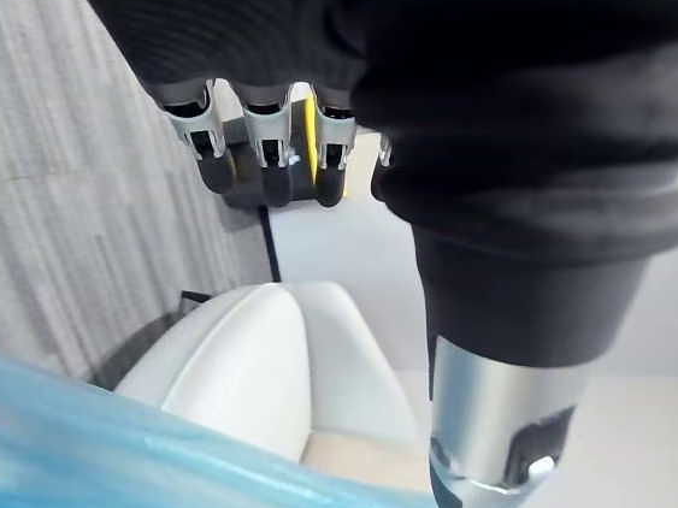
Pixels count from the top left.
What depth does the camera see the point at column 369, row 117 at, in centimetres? 7.1 cm
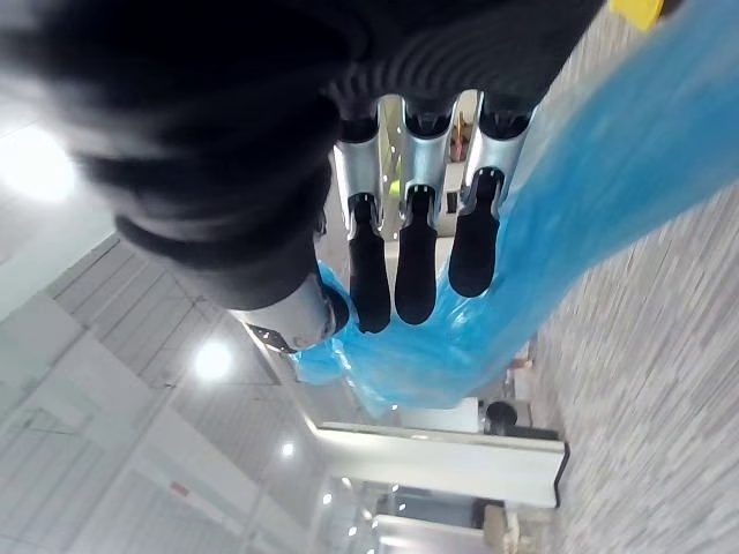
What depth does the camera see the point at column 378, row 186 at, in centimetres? 12.4 cm
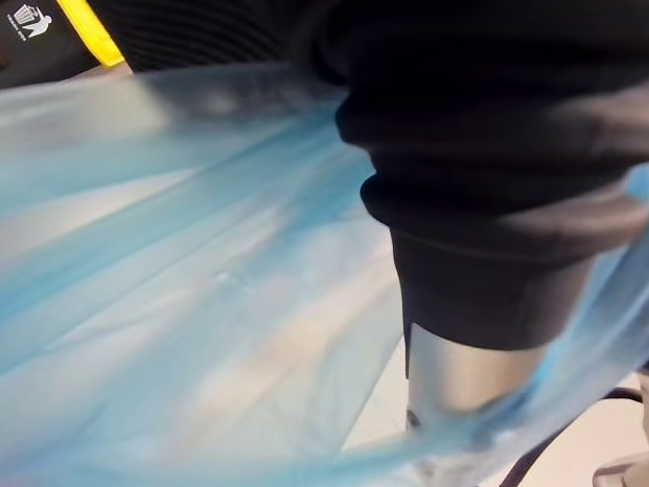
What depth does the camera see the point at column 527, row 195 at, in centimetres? 8.6 cm
